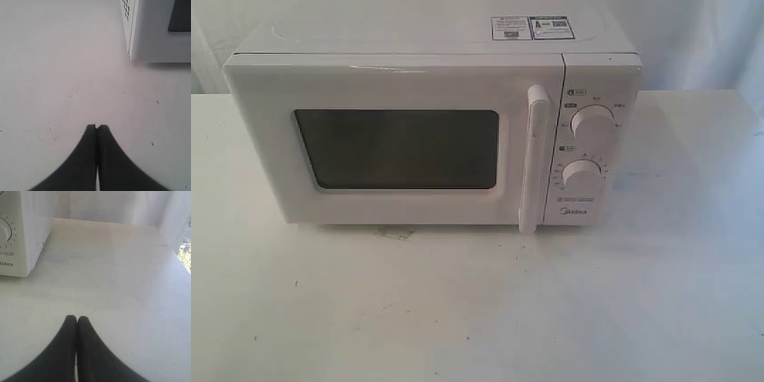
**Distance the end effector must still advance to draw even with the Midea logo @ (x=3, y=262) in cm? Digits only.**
24.5

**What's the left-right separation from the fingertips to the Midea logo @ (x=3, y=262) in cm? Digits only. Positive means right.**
-13.0

